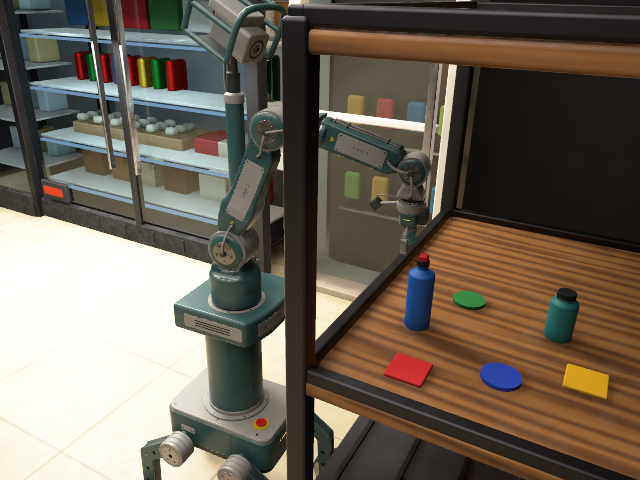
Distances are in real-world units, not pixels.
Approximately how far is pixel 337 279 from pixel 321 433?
155.9cm

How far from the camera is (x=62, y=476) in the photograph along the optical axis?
2.027 metres

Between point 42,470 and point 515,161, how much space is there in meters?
2.999

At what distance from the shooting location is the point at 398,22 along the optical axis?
83.0 centimetres

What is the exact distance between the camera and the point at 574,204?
3.363 meters

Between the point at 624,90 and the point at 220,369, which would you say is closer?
the point at 220,369

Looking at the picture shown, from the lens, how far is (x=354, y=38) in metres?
0.871

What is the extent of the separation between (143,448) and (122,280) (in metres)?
1.799

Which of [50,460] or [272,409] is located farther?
[50,460]

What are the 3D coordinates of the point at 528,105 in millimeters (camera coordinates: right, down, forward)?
(1258, -812, 3288)

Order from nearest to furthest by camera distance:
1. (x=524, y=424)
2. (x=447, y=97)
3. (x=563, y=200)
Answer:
(x=524, y=424), (x=447, y=97), (x=563, y=200)

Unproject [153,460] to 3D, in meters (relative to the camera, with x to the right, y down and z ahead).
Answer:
(-0.547, 0.724, 1.788)

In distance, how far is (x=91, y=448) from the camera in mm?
2153

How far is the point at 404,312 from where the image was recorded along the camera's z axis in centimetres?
147.6

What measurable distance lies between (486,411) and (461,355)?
19.1cm

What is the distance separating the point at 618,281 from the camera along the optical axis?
1658mm

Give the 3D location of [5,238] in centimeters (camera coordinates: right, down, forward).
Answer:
(-227.0, -1.1, 393.2)

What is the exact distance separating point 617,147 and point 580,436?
256.2 centimetres

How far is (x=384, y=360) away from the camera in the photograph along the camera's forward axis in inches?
50.46

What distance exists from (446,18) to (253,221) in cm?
80.9

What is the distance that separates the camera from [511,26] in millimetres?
758

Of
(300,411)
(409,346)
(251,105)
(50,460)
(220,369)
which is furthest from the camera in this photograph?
(251,105)

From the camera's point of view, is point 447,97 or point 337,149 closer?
point 337,149
